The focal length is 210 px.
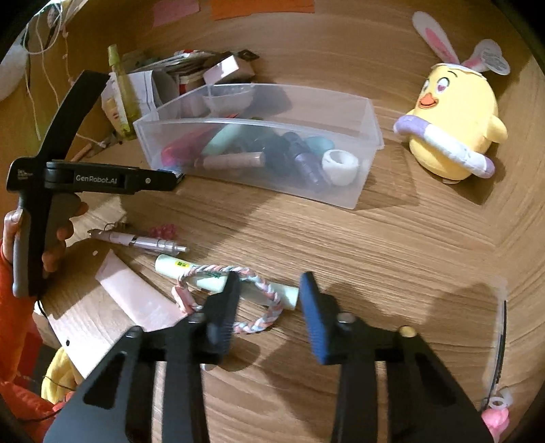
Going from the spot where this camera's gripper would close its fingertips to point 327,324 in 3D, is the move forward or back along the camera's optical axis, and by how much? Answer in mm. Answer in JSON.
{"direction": "back", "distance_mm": 57}

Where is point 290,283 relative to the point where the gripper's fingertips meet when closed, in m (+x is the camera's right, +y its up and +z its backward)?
(0.014, -0.004, -0.017)

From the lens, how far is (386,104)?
11.42 inches

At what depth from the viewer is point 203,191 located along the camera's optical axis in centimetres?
21.6

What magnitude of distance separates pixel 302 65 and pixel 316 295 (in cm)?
38.8

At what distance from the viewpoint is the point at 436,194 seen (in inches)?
8.10

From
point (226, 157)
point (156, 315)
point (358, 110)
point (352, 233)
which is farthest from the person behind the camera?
point (358, 110)

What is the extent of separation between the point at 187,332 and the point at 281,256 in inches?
4.08

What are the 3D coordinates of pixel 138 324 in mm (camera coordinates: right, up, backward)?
(-93, -70, -118)

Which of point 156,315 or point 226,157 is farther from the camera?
point 226,157

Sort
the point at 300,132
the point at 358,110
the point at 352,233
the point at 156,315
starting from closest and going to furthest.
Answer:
1. the point at 156,315
2. the point at 300,132
3. the point at 352,233
4. the point at 358,110

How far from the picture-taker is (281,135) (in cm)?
15.6

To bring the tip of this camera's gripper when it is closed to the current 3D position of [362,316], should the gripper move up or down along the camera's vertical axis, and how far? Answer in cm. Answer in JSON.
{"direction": "down", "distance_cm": 2.5}

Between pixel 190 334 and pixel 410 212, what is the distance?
0.223 m

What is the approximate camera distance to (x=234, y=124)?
0.526 feet

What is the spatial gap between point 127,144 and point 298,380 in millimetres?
456

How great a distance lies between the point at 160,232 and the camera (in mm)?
176

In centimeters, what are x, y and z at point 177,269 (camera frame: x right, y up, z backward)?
(-6.3, -3.0, -13.6)

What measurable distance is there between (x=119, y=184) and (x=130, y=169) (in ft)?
0.046

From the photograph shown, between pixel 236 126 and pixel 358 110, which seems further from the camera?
pixel 358 110

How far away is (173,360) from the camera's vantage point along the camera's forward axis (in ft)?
0.171

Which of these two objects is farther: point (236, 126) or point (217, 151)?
point (217, 151)

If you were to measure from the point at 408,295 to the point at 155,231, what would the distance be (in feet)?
0.736

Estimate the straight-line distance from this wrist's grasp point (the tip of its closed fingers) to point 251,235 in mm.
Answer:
56

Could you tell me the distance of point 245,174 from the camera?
205 millimetres

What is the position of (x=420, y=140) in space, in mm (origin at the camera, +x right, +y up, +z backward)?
(188, 106, -195)

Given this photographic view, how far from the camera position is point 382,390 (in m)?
0.088
